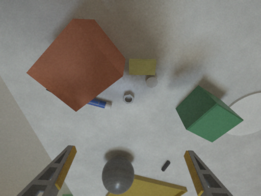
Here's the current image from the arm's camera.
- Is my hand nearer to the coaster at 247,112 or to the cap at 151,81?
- the cap
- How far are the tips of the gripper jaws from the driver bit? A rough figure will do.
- ~9 inches
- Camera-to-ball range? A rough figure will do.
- ~9 inches
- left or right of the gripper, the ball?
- left
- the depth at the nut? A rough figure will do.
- ~8 inches
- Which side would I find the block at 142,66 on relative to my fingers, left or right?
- right
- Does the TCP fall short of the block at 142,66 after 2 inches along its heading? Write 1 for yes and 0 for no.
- 1
